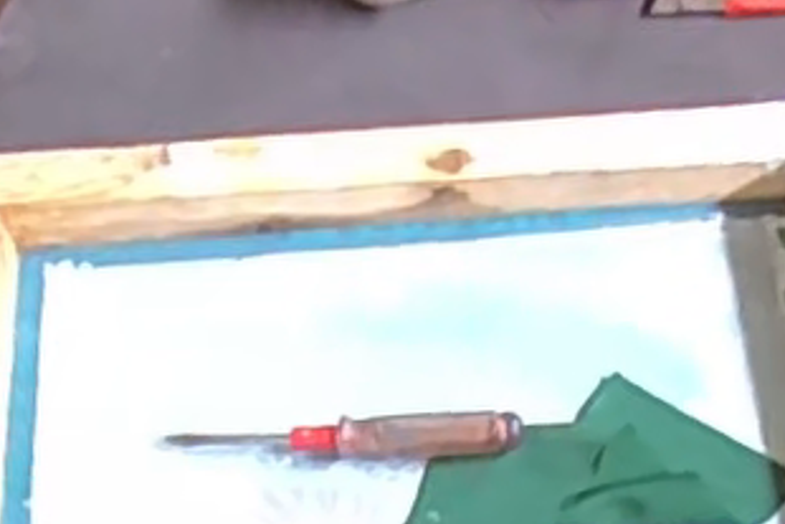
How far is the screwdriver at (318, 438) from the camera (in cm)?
73.6
